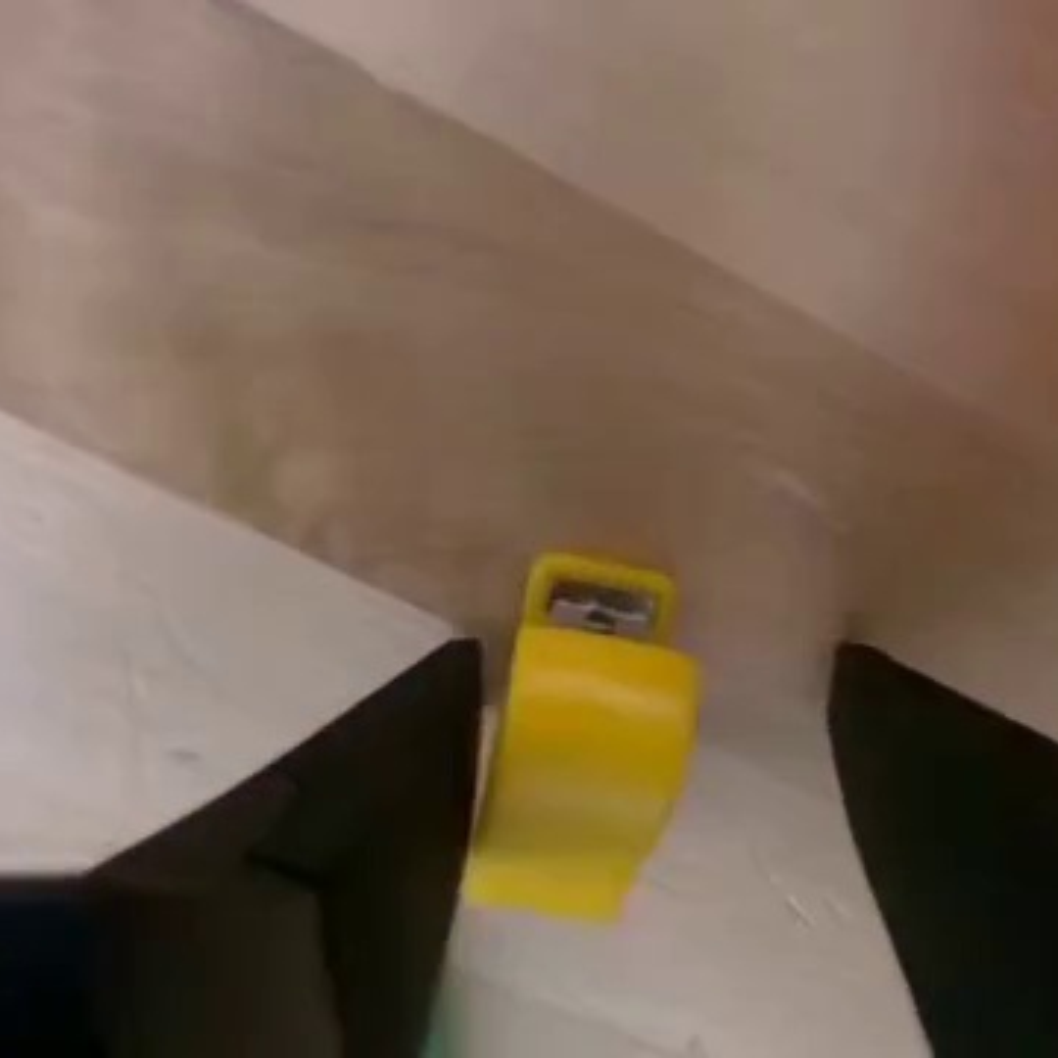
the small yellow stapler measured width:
18mm
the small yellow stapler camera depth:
88mm
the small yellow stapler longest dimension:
37mm
